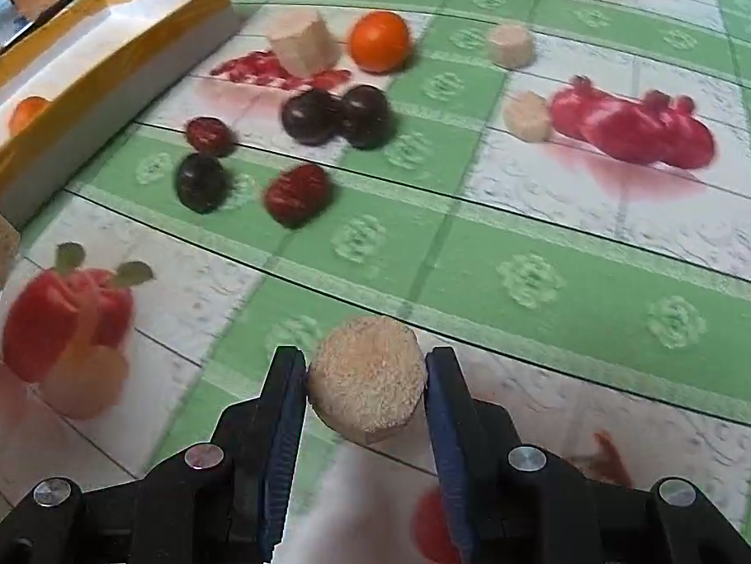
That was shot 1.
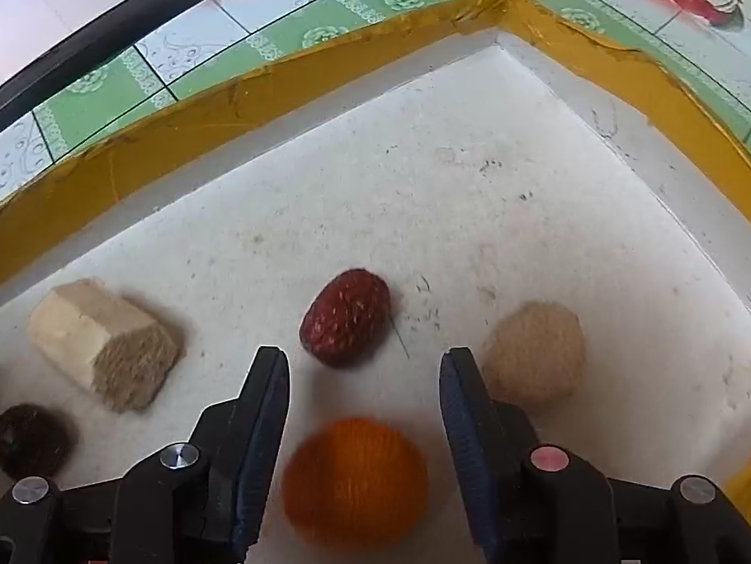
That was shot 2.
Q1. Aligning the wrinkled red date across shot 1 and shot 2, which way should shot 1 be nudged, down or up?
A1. Down

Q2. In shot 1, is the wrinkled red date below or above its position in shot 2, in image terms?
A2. Above

